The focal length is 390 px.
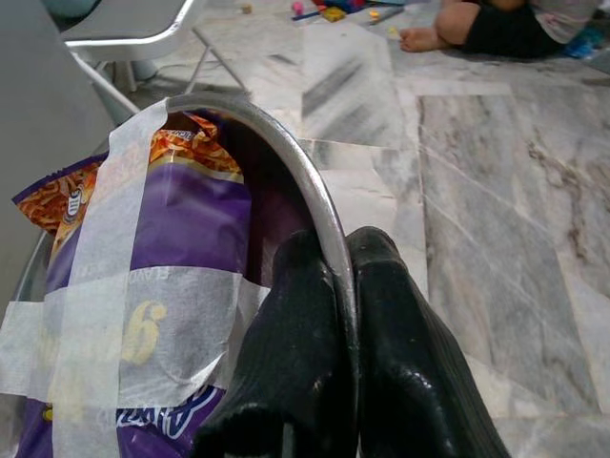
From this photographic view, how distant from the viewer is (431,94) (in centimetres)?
123.8

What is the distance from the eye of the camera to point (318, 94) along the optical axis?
1.257 metres

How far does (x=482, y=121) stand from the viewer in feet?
3.808

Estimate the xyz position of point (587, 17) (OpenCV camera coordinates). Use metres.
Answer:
(0.893, -0.660, 1.211)

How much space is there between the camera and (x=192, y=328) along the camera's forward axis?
0.312 feet

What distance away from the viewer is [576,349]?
2.597 feet

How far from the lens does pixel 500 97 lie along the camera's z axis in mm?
1220

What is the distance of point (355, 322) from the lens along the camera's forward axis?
6.8cm

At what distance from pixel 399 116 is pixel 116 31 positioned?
2.589ft

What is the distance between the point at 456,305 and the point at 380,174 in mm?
402

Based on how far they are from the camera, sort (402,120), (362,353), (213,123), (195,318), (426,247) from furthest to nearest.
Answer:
1. (402,120)
2. (426,247)
3. (213,123)
4. (195,318)
5. (362,353)

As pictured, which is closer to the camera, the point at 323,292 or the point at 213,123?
the point at 323,292

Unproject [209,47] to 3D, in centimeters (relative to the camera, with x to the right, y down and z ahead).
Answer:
(-29.1, -54.6, 116.7)

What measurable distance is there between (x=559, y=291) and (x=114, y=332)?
98.9 cm

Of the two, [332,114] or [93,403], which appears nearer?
[93,403]

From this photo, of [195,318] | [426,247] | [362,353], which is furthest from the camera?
[426,247]

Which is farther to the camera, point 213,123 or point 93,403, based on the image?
point 213,123

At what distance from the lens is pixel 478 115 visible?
117.7 cm

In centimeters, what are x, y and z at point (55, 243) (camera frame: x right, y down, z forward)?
(-9.1, 0.6, 14.0)

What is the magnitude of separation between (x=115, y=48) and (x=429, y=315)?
90.7 centimetres

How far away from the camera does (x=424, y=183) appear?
103.6cm

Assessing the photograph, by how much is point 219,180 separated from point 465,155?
1.101m

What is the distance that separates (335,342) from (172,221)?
0.064 meters
